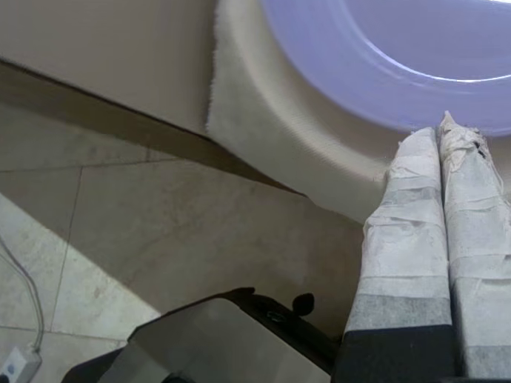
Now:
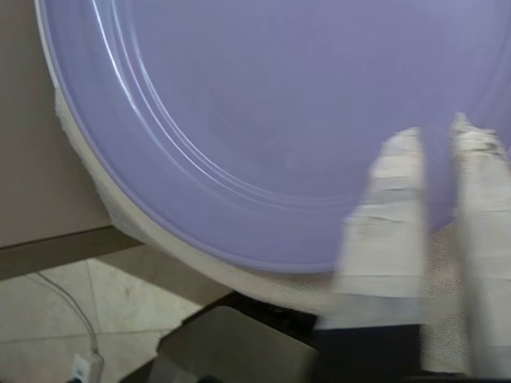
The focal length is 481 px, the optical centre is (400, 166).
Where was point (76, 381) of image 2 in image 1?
[4, 379]
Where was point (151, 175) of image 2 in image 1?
[304, 52]
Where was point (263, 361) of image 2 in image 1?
[247, 367]
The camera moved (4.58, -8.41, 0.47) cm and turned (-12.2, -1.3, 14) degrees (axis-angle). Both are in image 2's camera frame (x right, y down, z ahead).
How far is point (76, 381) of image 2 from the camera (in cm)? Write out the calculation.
Match in image 1: (4, 379)
Lens distortion: small
Corrected for the turn = (4, 379) rotated by (12.2, 1.3, -14) degrees = (98, 341)
Shift in y = 341 - 381 = -40 px
Pixels from centre = 341 - 166 = 175 px
Depth = (focal length × move down - pixels from centre × move ahead) / shift = (481 × (-8.41) - 175 × 0.47) / (-40) = (-4045.21 - 82.25) / (-40) = -4127.46 / (-40) = 103.2 cm
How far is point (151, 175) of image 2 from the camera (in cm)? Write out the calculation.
Match in image 1: (304, 52)
Lens distortion: small
Corrected for the turn = (304, 52) rotated by (12.2, 1.3, -14) degrees = (269, -34)
Shift in y = -34 - 175 = -209 px
Pixels from centre = -34 - 166 = -200 px
Depth = (focal length × move down - pixels from centre × move ahead) / shift = (481 × (-8.41) - (-200) × 0.47) / (-209) = (-4045.21 - (-94)) / (-209) = -3951.21 / (-209) = 18.9 cm
